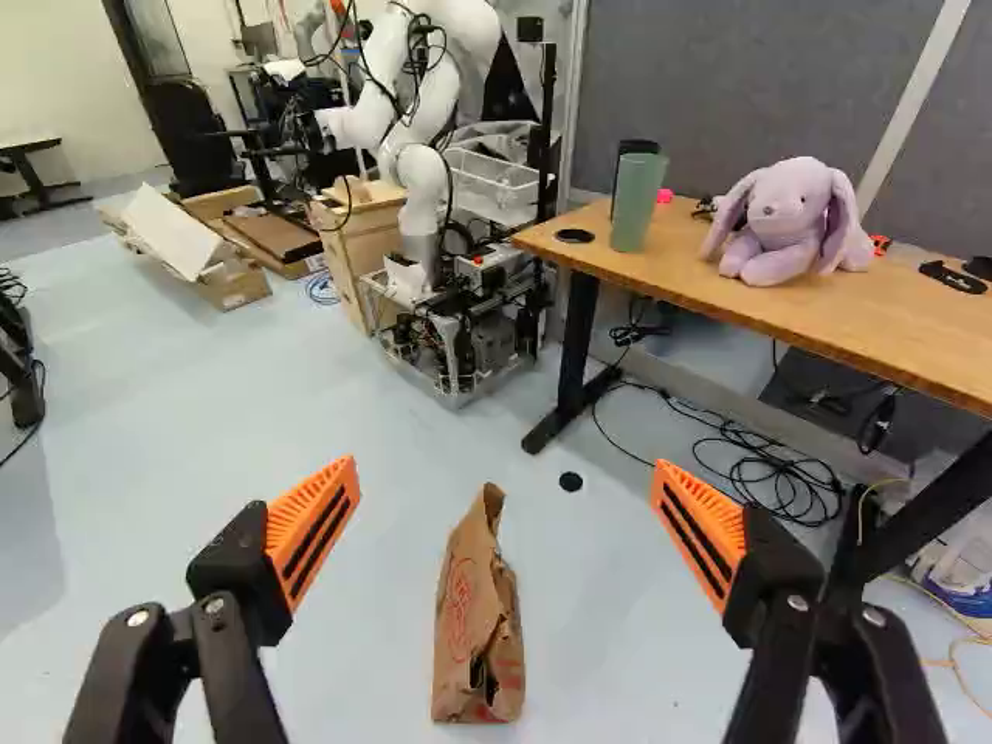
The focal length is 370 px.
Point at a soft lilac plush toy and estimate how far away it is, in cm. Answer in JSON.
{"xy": [803, 225], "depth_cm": 58.5}
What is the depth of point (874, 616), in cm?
9.8
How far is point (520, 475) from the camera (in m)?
1.177
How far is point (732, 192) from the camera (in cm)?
64.0
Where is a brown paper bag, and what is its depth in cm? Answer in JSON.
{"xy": [476, 613], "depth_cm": 63.6}
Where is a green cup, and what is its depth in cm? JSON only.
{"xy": [642, 169], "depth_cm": 67.4}
